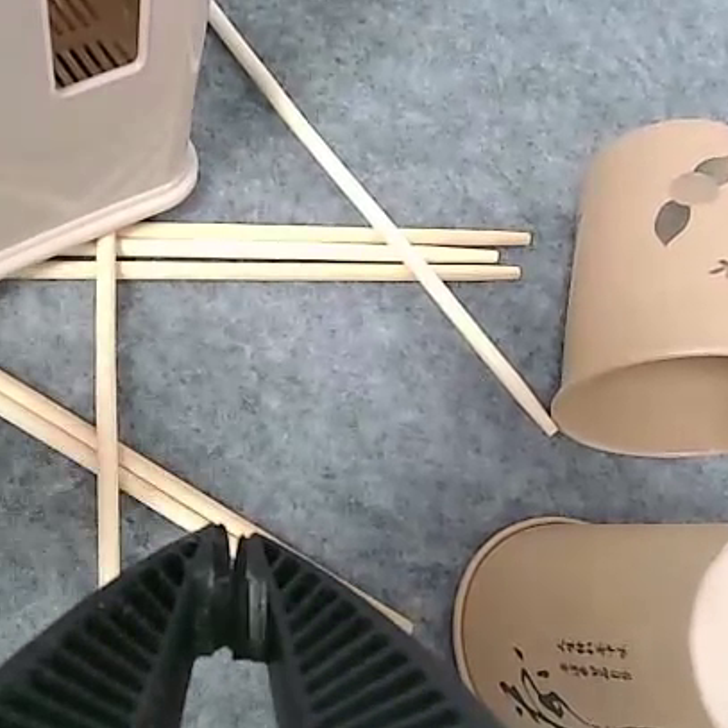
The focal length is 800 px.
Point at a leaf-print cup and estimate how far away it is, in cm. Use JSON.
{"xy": [691, 283], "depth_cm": 21.7}
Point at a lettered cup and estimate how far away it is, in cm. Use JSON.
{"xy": [646, 648], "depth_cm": 17.1}
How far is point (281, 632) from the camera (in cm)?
10.9
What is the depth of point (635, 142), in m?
0.250
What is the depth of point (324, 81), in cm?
28.0
